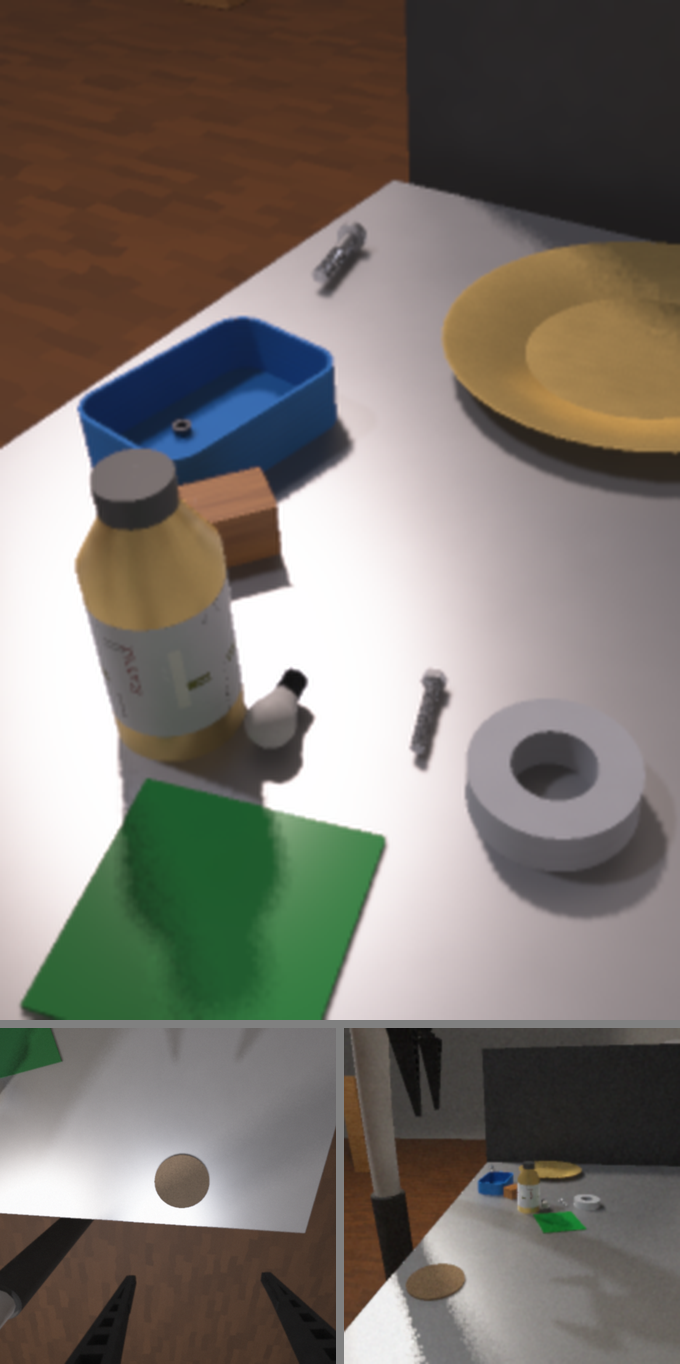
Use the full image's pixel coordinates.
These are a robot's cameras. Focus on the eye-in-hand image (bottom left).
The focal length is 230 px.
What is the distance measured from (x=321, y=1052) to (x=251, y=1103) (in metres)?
0.113

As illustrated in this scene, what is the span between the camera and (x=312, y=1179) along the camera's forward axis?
0.376 meters

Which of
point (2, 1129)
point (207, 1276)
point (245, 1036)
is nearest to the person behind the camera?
point (245, 1036)

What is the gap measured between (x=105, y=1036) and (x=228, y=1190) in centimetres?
29.3

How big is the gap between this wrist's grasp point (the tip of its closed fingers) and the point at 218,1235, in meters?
0.999

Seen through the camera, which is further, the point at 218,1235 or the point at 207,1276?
the point at 207,1276

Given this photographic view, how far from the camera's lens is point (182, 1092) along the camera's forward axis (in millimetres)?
341

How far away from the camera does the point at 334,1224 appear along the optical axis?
1052 millimetres

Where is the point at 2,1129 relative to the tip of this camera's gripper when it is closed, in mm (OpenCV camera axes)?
(-278, -152, 239)

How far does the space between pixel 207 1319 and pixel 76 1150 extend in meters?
1.230

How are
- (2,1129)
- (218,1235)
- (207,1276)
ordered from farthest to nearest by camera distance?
1. (207,1276)
2. (218,1235)
3. (2,1129)

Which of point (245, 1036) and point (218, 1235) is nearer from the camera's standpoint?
point (245, 1036)

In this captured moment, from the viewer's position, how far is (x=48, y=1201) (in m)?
0.409

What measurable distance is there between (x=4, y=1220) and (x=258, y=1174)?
119.0cm

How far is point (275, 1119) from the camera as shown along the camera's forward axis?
13.67 inches

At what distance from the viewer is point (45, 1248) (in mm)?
582

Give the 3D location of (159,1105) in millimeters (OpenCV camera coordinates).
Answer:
(-12, -137, 348)

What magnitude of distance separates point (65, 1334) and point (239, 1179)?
1.452 meters

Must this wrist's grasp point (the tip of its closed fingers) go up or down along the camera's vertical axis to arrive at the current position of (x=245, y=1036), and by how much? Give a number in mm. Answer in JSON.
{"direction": "up", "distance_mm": 268}

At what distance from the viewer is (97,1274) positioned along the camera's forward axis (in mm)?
1195

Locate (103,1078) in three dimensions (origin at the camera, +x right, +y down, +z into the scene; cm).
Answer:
(-9.3, -17.3, 33.9)

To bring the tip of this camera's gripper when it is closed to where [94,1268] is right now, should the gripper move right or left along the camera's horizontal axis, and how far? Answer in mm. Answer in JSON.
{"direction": "left", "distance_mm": 390}

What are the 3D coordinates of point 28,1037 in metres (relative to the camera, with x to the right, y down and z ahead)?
(-0.193, -0.219, 0.324)

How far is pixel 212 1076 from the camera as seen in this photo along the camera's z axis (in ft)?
1.089

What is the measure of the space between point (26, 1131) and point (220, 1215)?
0.345m

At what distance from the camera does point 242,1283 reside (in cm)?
118.0

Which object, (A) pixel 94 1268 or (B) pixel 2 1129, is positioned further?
(A) pixel 94 1268
